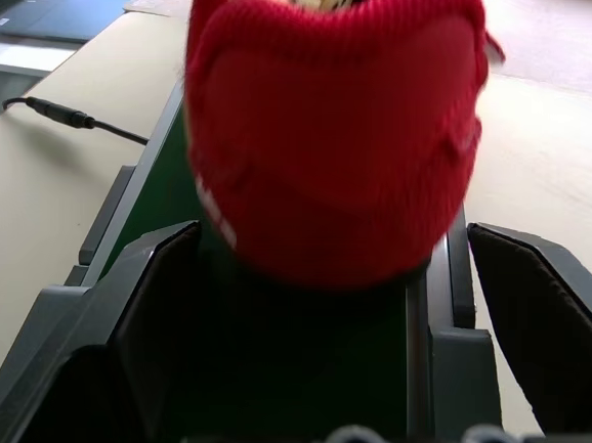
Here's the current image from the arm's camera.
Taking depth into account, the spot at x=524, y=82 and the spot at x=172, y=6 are 26.6 cm apart.
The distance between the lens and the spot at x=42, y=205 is 21.0 cm.
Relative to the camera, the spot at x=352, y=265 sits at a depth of 8.6 cm.
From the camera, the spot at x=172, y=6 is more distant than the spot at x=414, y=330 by 22.9 cm.
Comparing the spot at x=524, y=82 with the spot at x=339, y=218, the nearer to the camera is the spot at x=339, y=218.
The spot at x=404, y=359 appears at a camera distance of 8.9 cm.
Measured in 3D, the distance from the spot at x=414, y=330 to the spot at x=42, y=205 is 20.0 cm.
